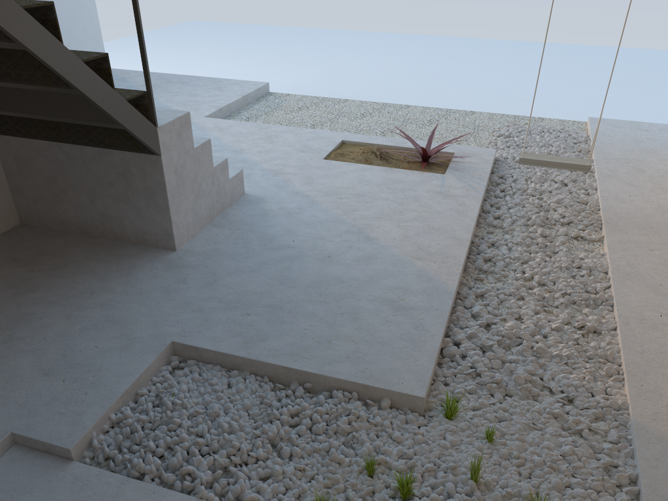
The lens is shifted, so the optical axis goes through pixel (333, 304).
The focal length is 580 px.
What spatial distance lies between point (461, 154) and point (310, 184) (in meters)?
1.45

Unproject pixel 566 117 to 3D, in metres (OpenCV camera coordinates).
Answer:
(3.50, -2.83, 8.67)

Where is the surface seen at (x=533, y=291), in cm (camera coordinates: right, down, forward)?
(113, -8, 325)

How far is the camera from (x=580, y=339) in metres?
2.87

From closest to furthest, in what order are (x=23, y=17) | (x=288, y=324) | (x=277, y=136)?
(x=23, y=17) < (x=288, y=324) < (x=277, y=136)

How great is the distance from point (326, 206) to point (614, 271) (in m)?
1.87

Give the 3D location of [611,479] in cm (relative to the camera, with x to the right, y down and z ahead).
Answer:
(105, 66, 218)

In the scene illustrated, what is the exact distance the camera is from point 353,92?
32.0ft

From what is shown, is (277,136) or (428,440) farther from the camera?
(277,136)

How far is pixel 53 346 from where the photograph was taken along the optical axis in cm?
265

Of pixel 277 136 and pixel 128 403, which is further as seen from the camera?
pixel 277 136

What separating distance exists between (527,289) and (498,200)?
119 centimetres

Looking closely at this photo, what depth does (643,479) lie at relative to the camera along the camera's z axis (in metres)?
2.12

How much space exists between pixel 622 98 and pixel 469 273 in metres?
8.05

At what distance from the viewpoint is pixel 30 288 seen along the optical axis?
3060mm

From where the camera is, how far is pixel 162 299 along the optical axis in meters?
2.99

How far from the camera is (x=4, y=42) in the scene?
2.17 meters

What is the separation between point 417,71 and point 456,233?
28.5 ft

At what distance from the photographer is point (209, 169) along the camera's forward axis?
3.62 m

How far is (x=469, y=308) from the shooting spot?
3146 mm

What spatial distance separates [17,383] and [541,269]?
2.85 metres

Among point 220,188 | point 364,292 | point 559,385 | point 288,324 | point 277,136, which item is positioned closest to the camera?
point 559,385

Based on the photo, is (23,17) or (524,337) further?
(524,337)
